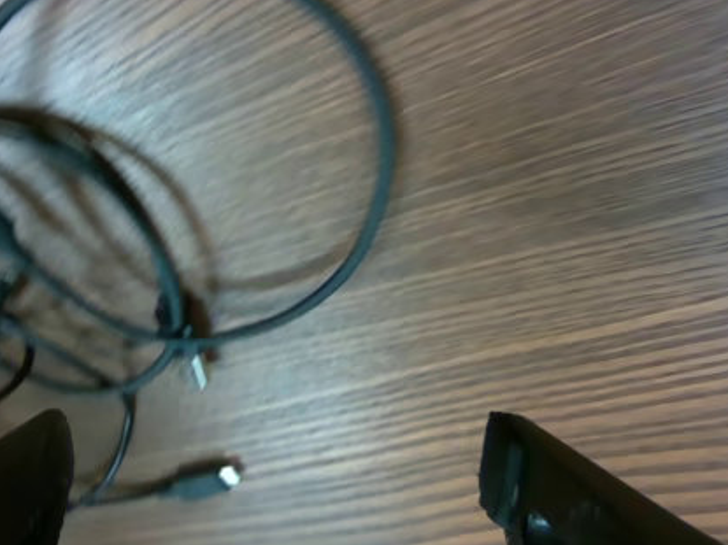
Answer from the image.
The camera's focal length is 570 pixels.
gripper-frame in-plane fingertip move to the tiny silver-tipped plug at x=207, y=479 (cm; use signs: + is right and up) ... -3.1, -11.2
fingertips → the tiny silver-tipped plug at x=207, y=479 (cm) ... 14.8
